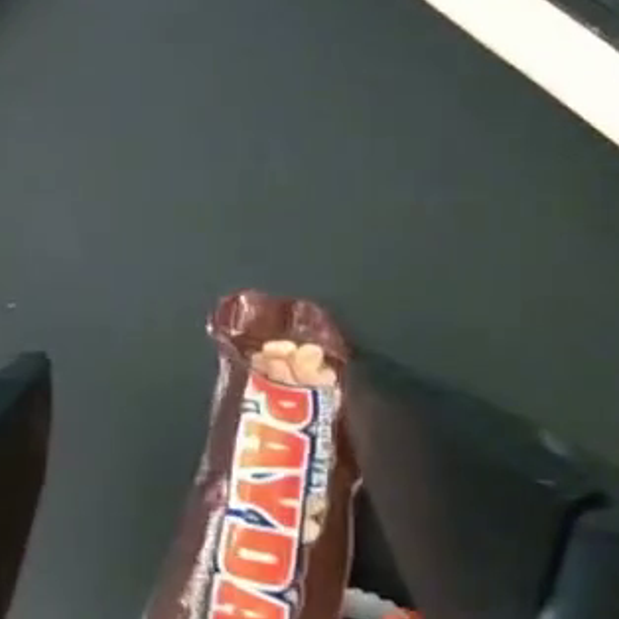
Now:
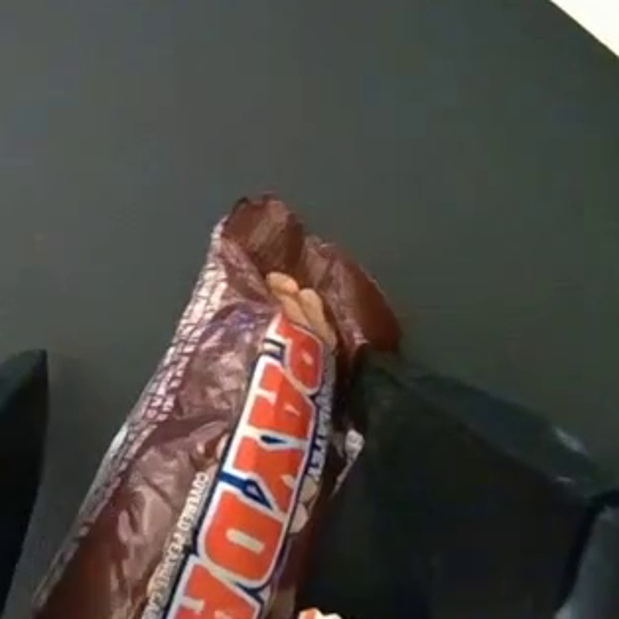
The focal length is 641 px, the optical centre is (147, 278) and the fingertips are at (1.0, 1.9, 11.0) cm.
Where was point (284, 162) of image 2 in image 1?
[294, 233]
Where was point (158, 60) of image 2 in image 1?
[191, 163]
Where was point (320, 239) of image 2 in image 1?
[309, 303]
